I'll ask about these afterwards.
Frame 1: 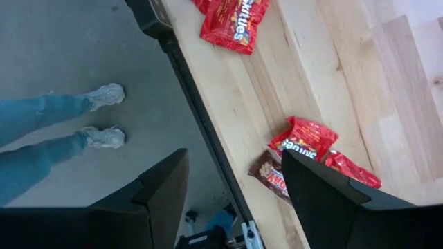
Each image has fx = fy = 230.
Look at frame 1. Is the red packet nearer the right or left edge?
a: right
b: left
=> a
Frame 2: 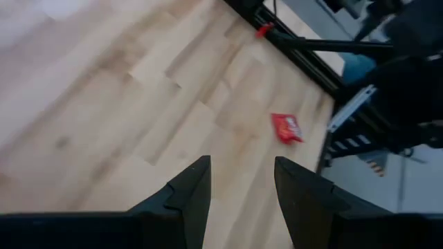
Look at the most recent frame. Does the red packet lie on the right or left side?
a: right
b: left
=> a
